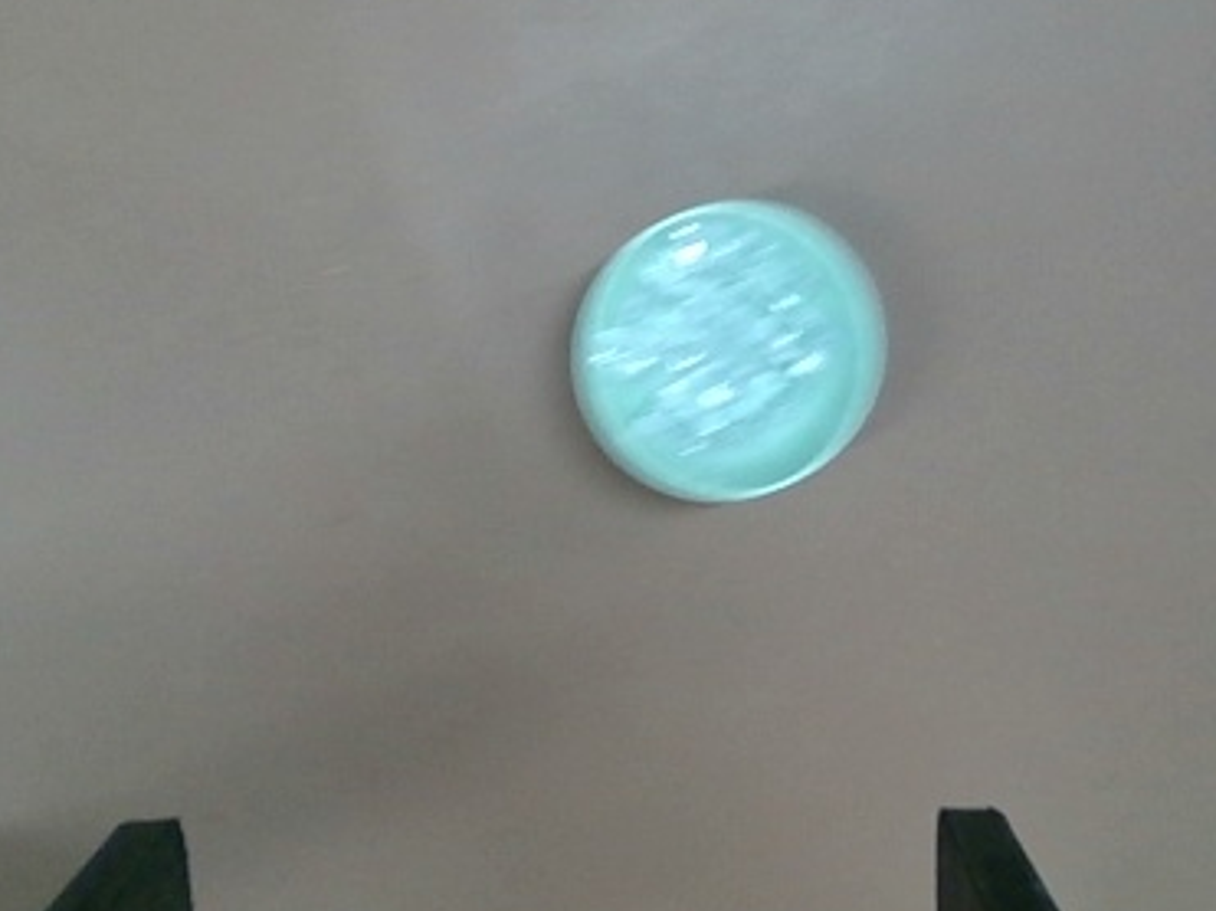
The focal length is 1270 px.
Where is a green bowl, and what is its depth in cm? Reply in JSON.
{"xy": [725, 352], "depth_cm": 59.8}
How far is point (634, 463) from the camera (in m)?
0.587
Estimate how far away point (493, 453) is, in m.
0.623
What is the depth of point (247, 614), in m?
0.622
